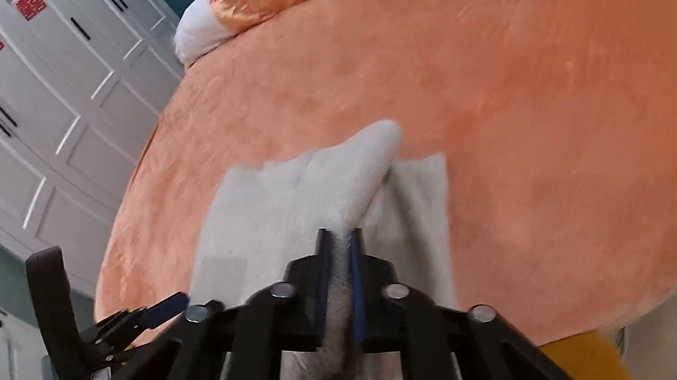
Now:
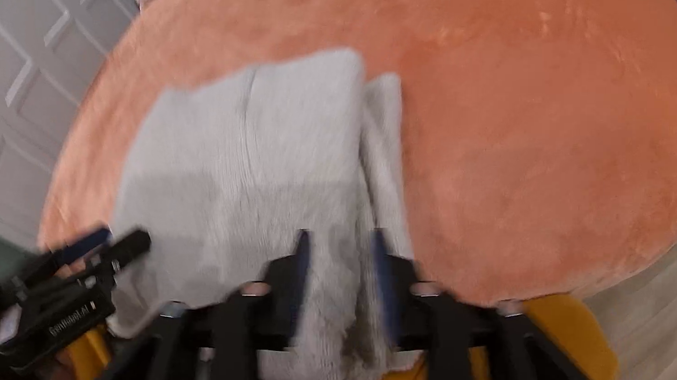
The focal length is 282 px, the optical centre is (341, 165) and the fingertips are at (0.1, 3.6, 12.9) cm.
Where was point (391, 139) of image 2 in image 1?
[439, 217]
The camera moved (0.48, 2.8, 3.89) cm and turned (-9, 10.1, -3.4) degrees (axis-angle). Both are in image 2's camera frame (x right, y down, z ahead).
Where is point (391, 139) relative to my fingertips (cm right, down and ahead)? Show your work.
Match in image 1: (439, 217)
Lens distortion: too large to triangulate
Estimated depth ≈ 19.3 cm
Right of the camera = (x - centre x) * depth / focal length = (391 - 341) * 19.3 / 282 = 3.4 cm
Down from the camera = (y - centre y) * depth / focal length = (139 - 165) * 19.3 / 282 = -1.8 cm
Offset = (right, down, depth) - fingertips = (3.4, -1.8, 19.3) - (0.1, 3.6, 12.9) = (3.3, -5.4, 6.4) cm
Between the fingers? no
